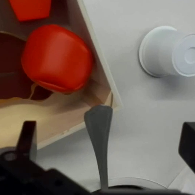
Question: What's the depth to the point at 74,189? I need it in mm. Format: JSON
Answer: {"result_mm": 88}

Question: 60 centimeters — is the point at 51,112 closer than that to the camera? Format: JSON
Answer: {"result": true}

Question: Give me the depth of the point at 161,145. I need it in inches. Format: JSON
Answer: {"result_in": 12.2}

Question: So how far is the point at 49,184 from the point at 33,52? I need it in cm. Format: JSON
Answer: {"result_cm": 13.0}

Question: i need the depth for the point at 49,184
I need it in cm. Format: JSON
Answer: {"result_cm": 8.8}

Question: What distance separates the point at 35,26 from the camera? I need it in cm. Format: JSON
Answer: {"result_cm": 23.7}

